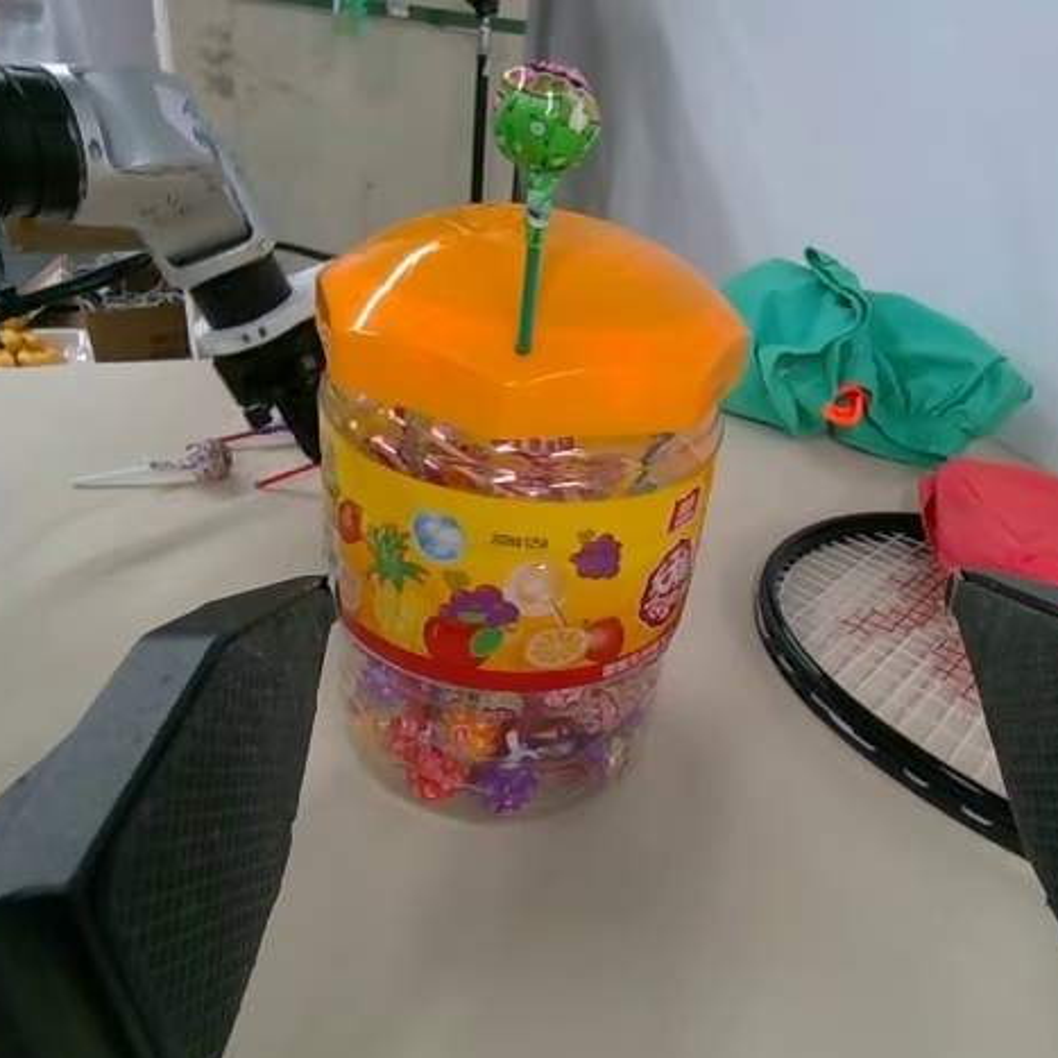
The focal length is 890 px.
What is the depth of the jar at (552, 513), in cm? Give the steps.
Real span ~ 13.1 cm
Edges: (329, 513), (703, 513)
Apparent span = 703 - 329 = 374 px
Distance = focal length * real span / apparent span = 890 * 13.1 / 374 = 31.2 cm
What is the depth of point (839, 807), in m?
0.377
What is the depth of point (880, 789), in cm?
38.8
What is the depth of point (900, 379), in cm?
71.3
